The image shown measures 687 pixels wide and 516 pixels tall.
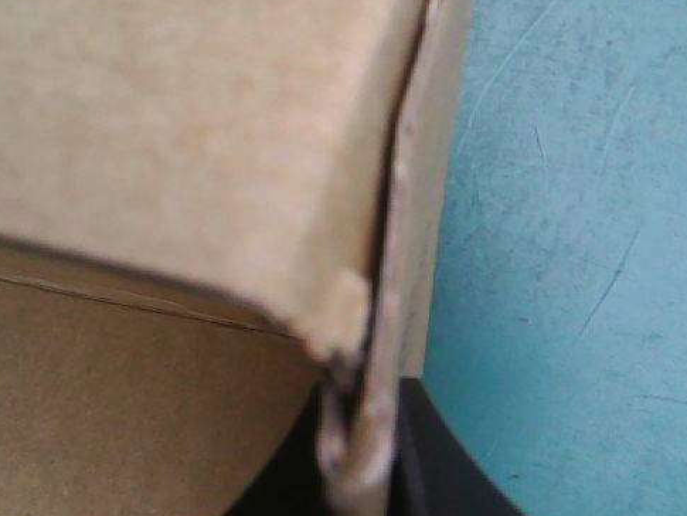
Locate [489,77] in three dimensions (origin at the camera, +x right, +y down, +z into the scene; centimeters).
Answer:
(5.4, -6.7, 25.7)

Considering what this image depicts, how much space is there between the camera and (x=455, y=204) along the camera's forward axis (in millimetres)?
256

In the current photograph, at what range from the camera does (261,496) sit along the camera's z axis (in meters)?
0.084

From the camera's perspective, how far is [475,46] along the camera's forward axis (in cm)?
25.8

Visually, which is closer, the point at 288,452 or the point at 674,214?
the point at 288,452

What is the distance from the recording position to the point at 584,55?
252 millimetres

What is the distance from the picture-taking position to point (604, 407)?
9.69 inches

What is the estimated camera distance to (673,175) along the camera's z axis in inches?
9.66

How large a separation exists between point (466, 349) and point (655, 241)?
7.6 centimetres

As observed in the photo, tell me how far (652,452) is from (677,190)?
0.301ft

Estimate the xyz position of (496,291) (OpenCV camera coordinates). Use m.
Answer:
(0.055, 0.012, 0.253)

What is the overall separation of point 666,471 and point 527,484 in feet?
0.154

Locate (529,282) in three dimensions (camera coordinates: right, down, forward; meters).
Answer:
(0.067, 0.009, 0.251)

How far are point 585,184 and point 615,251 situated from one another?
2.6cm

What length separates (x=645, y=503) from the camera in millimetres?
243

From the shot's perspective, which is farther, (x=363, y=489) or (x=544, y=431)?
(x=544, y=431)

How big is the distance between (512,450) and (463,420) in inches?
0.77

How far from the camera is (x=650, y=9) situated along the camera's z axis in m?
0.249

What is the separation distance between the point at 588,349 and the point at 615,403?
0.020m

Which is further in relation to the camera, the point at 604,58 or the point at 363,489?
the point at 604,58

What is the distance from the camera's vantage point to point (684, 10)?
0.248m
